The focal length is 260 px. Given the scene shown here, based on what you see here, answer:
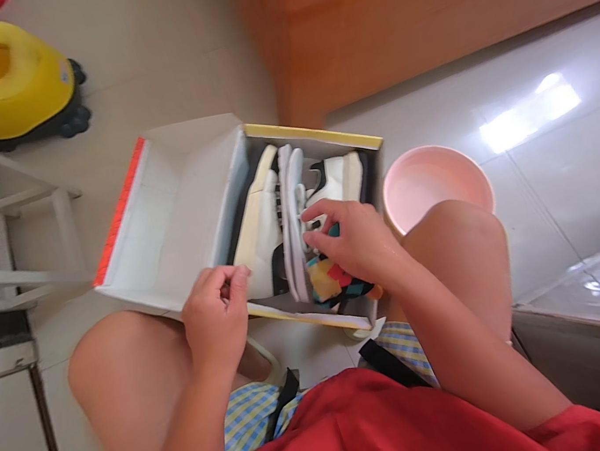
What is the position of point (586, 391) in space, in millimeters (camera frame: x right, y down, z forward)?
(588, 340, 524)

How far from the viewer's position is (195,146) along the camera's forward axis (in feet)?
1.836

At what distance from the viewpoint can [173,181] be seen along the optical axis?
0.531m

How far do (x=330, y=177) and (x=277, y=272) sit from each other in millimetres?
169

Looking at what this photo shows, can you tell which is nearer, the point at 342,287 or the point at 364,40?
the point at 342,287

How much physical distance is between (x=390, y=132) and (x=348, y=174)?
1589mm

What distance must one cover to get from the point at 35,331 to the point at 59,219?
0.331 m

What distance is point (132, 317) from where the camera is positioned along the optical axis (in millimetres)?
355

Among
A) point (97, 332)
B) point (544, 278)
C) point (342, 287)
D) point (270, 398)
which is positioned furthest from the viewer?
point (544, 278)

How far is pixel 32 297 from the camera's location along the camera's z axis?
73.7 centimetres

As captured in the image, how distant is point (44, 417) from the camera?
69.4 cm

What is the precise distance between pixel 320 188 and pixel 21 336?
94.3cm

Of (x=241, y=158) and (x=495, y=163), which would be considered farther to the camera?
(x=495, y=163)

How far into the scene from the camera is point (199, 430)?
0.248 meters

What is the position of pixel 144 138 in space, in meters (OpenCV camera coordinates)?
(-0.308, -0.173, 0.507)

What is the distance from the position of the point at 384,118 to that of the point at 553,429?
175.5 cm

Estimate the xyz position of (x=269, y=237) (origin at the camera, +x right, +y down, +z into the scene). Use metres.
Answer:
(-0.045, 0.017, 0.380)

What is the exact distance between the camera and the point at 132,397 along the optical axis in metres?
0.303

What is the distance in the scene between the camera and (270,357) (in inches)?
28.61

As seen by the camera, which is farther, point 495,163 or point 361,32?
point 495,163

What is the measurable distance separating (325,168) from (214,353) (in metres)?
0.299

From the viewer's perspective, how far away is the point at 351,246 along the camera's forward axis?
249 mm

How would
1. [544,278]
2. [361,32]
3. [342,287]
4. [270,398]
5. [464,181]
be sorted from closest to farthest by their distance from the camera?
1. [342,287]
2. [270,398]
3. [361,32]
4. [464,181]
5. [544,278]
